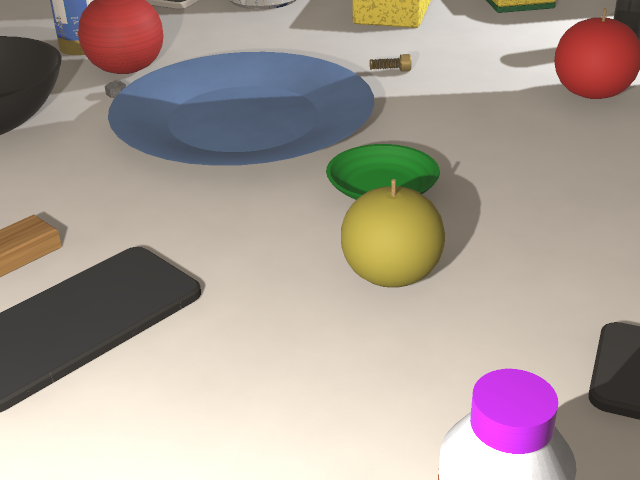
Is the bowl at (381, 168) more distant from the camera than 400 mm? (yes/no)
Yes.
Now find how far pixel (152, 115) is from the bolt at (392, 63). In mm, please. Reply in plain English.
224 mm or so.
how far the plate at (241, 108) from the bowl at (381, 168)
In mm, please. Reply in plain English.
Close to 156 mm.
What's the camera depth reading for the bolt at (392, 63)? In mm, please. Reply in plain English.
It's about 812 mm away.
